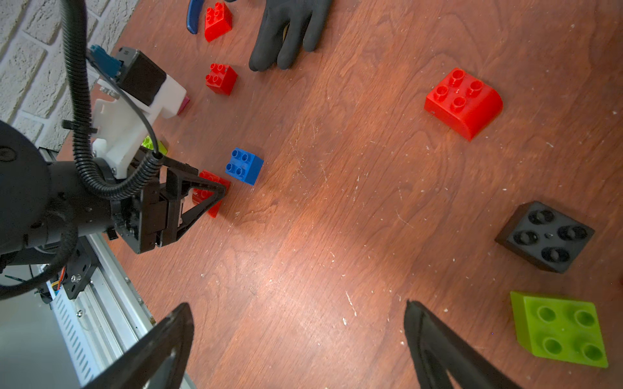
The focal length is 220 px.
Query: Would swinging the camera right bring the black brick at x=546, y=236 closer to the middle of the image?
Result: yes
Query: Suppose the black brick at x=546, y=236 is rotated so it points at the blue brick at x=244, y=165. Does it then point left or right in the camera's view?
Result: left
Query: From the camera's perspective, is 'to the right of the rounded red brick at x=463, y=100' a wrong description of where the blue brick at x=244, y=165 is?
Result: yes
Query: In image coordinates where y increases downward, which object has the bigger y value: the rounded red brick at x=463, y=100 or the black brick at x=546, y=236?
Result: the black brick
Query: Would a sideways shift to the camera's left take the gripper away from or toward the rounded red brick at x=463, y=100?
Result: away from
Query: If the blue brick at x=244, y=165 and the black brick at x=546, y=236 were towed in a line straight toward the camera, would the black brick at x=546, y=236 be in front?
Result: yes
